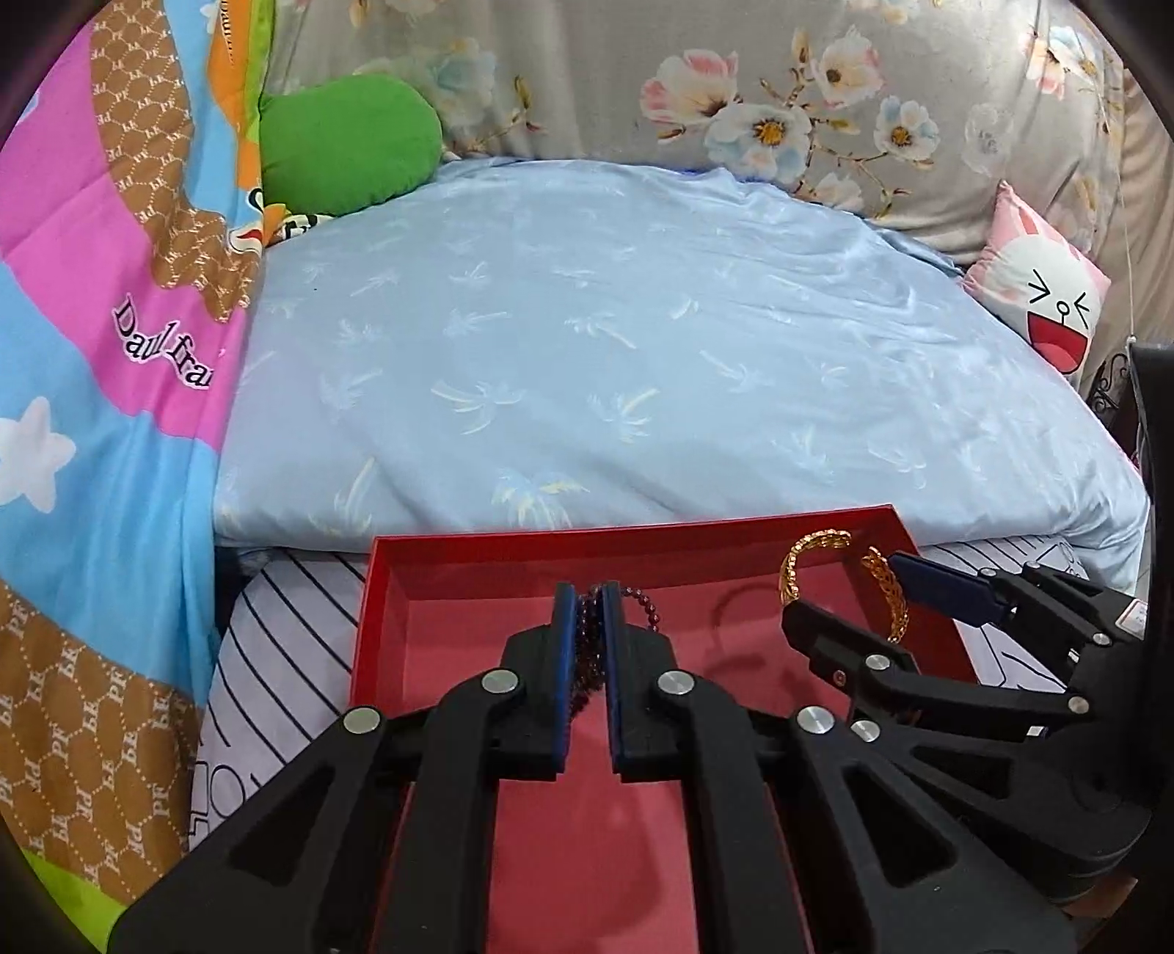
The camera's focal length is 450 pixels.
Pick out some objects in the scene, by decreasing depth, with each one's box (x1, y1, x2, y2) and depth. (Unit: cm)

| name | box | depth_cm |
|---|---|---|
| green pillow | [260, 73, 442, 216] | 47.2 |
| light blue blanket | [216, 161, 1148, 586] | 27.2 |
| red box | [351, 507, 975, 954] | 12.2 |

